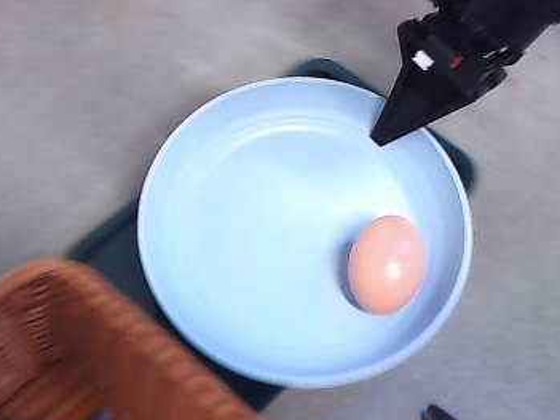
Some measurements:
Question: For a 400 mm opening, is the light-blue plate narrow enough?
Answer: yes

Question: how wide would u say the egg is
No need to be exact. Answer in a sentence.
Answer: The egg measures 49 mm across.

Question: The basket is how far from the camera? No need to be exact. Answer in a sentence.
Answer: The camera's distance to the basket comes out to 441 mm.

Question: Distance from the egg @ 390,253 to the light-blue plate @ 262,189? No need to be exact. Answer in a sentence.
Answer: As the crow flies, the light-blue plate @ 262,189 to the egg @ 390,253 is 108 mm.

